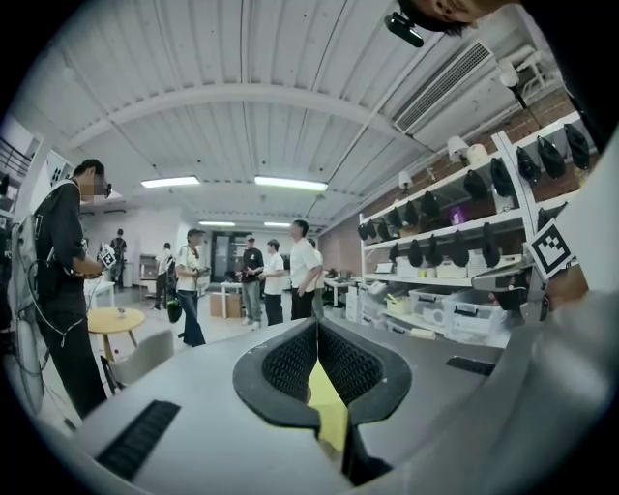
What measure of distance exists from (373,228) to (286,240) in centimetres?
425.0

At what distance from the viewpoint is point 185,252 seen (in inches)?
58.69

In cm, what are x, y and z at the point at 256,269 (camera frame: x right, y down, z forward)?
(-99.8, 39.5, 246.9)

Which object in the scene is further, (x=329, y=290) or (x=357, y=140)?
(x=329, y=290)

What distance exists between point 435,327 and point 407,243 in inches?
35.15

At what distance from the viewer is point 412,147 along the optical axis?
5.630ft

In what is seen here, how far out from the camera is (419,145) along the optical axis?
1442 mm

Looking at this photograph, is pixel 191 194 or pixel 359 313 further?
pixel 191 194

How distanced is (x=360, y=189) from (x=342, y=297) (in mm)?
2866

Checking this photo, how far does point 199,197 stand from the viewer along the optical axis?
125.55 inches

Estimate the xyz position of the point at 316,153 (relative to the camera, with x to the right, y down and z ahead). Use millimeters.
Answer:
(48, -1458, 2055)

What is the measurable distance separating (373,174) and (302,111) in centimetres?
178.1

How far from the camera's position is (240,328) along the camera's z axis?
2.267 meters

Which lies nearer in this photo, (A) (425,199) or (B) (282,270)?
(A) (425,199)

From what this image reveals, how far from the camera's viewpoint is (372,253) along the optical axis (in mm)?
2940

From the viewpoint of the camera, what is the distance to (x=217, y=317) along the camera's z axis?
2.580 m

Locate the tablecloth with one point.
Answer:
[331, 411]

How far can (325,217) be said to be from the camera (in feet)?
16.675
